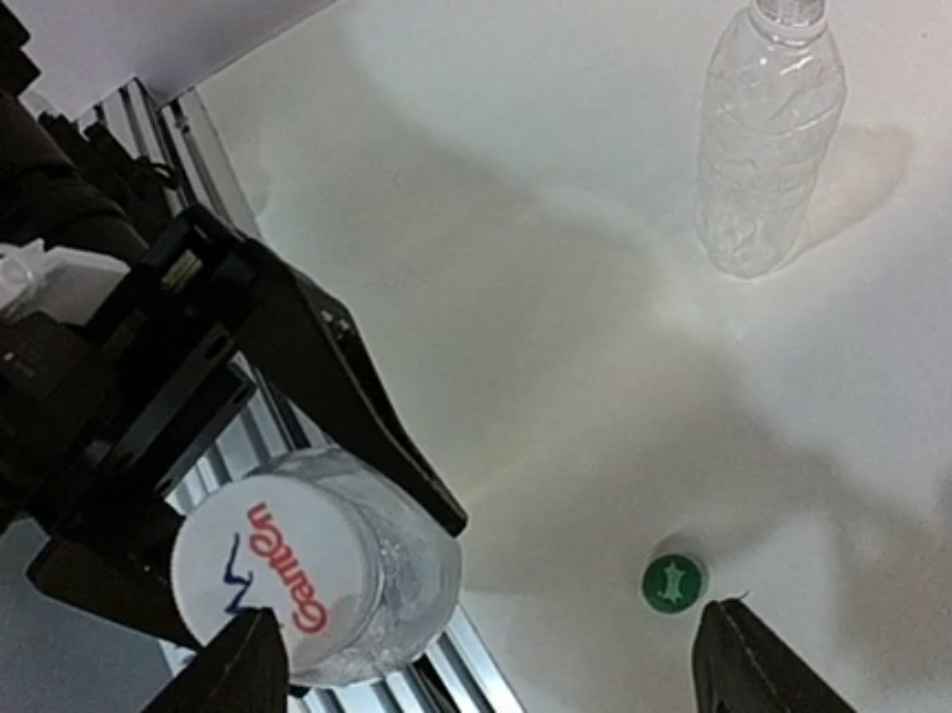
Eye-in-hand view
Prompt: What's the approach-axis offset to the green cap at column 677, row 577 from the fingertips, in m? Reply in plain English.
Response: I'd say 0.180 m.

Prompt: Is the bottle at column 774, row 98 beyond where the jaws end up after a 0.1 m advance along their pointing direction? Reply YES or NO.
Response: YES

Prompt: how far in front of the tool tip is the white cap at column 272, row 544, along the approach
Give it in m. Reply in plain English.
Response: Roughly 0.014 m.

Prompt: Looking at this wrist-camera photo, should the end effector go up or down to be pointed right at the bottle at column 774, row 98? Reply in plain English.
Response: Up in the wrist-cam view.

Prompt: lateral delta fingertips to the green cap at column 677, row 577
Give it in m. Reply in plain English.
Response: It comes to 0.096 m to the right.

Prompt: Report the horizontal and vertical correction that brings the gripper in line with the white cap at column 272, row 544. Give it in m. Reply in plain English.
Response: Jog 0.032 m to the left and 0.006 m up.

Prompt: Before grasping the bottle at column 774, row 98, does the gripper need to go left? Reply YES or NO.
Response: NO

